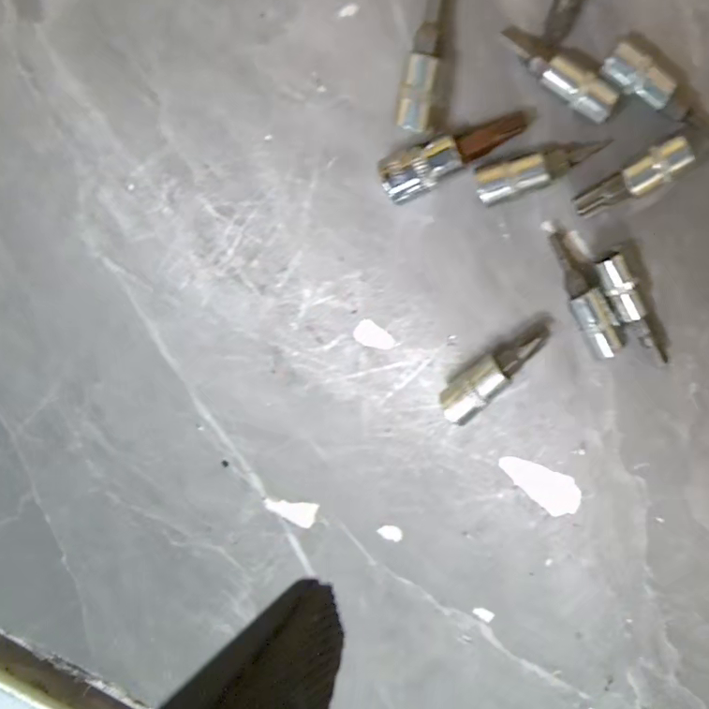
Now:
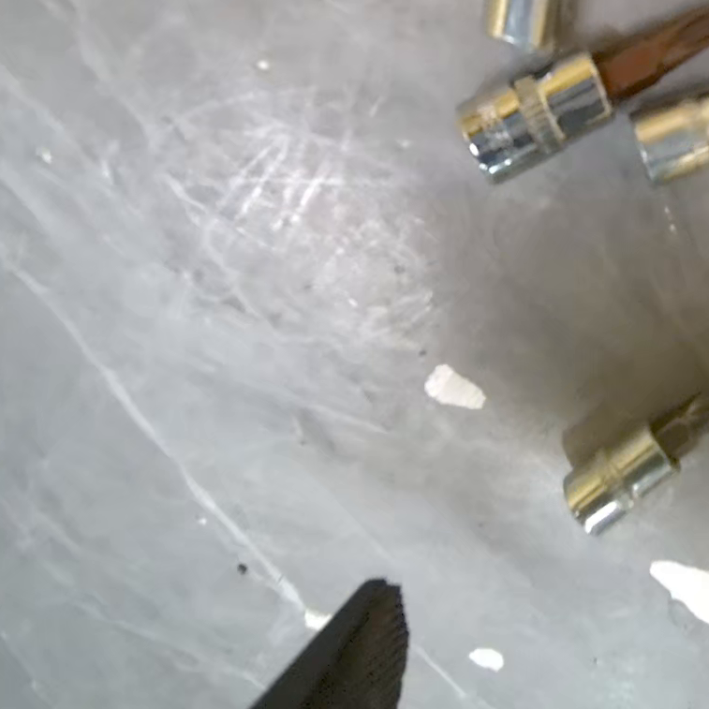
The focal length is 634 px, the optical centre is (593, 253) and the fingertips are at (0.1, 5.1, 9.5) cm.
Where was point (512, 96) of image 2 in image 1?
[408, 157]
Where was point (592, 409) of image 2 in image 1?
[458, 348]
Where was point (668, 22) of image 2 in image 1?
[495, 120]
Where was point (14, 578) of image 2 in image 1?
[62, 473]
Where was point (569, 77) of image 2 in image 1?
[440, 148]
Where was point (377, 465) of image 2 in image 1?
[321, 387]
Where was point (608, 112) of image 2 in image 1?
[462, 167]
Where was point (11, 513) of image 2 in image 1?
[68, 423]
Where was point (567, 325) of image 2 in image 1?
[442, 293]
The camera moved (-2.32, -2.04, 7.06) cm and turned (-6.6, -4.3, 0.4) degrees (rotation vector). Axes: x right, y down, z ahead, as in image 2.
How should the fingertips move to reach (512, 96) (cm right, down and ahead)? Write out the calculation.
Match in image 1: (408, 157)
Lens distortion: small
Without the rotation = (408, 157) rotated by (6.6, 4.3, -0.4) degrees = (454, 84)
Shift in x = 454 - 512 = -58 px
Pixels from centre = 454 - 593 = -139 px
Depth = (focal length · move right - pixels from centre · move ahead) / shift = (634 · (-2.32) - (-139) · 7.06) / (-58) = (-1470.88 - (-981.34)) / (-58) = -489.54 / (-58) = 8.4 cm
Right of the camera ≈ -1.1 cm
Down from the camera ≈ -1.9 cm
Offset = (right, down, depth) - fingertips = (-1.1, -1.9, 8.4) - (0.1, 5.1, 9.5) = (-1.2, -7.0, -1.1) cm
Would closing now pinch that exact spot? no
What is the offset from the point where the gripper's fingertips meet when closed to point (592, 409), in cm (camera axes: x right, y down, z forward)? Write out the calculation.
Match in image 1: (458, 348)
Lens distortion: small
Without the rotation = (458, 348) rotated by (6.6, 4.3, -0.4) degrees = (509, 274)
Shift in y = 274 - 409 = -135 px
Pixels from centre = 274 - 253 = 21 px
Depth = (focal length · move down - pixels from centre · move ahead) / shift = (634 · (-2.04) - 21 · 7.06) / (-135) = (-1293.36 - 148.26) / (-135) = -1441.62 / (-135) = 10.7 cm
Right of the camera = (x - centre x) · depth / focal length = (592 - 593) · 10.7 / 634 = 0.0 cm
Down from the camera = (y - centre y) · depth / focal length = (409 - 253) · 10.7 / 634 = 2.6 cm
Offset = (right, down, depth) - fingertips = (0.0, 2.6, 10.7) - (0.1, 5.1, 9.5) = (-0.1, -2.5, 1.2) cm
Would closing now pinch that exact spot? no
